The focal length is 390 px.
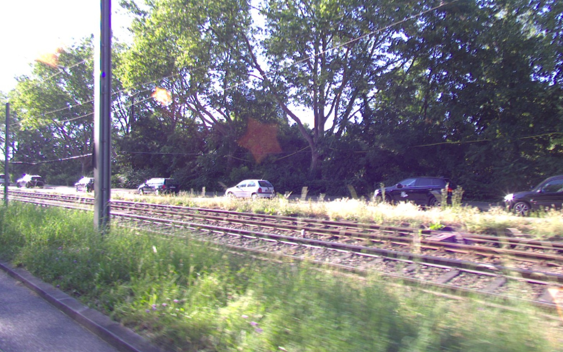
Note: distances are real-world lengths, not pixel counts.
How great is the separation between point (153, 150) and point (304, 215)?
3315 centimetres

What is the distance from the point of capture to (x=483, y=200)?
2123cm

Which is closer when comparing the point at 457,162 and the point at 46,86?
the point at 457,162

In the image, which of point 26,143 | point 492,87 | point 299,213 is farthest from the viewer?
point 26,143

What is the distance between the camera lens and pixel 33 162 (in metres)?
72.9

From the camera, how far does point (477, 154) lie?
21.3m

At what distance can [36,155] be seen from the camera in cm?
7277

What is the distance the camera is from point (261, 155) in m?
34.5

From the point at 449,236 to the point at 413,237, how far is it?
43.9 inches

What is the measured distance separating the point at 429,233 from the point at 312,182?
2105cm

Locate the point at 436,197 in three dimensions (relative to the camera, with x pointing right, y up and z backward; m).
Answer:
(7.22, -0.98, -17.53)

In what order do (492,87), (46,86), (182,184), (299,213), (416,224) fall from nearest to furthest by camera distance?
(416,224) < (299,213) < (492,87) < (182,184) < (46,86)

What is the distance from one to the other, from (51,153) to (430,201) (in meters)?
75.1

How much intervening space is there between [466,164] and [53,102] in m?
50.7

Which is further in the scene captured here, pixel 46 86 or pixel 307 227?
pixel 46 86

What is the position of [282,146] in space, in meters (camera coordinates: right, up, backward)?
(0.15, 2.49, -33.82)

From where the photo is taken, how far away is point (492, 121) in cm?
2513

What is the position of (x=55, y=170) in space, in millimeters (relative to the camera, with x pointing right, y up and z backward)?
(-36390, 806, -64913)

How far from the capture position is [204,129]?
4179 cm

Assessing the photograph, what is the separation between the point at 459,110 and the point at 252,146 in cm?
1778

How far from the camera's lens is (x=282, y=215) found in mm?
14028

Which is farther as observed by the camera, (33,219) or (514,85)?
(514,85)

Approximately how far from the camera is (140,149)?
145ft
